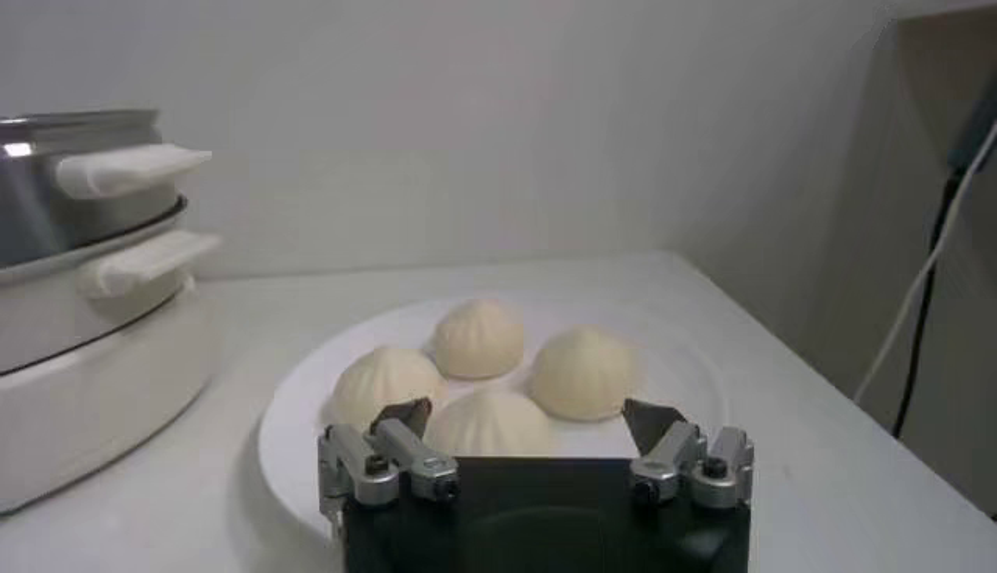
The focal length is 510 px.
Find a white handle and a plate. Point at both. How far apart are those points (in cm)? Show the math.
White handle: at (112, 274), depth ≈ 29.9 cm
Plate: at (679, 385), depth ≈ 36.8 cm
Difference across the image ≈ 36.7 cm
Depth difference = 36.8 − 29.9 = 6.9 cm
Total distance = √(difference across the image² + depth difference²) = √(36.7² + 6.9²) = 37.3 cm
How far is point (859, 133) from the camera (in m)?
0.64
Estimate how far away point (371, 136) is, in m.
0.62
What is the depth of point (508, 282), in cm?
62.0
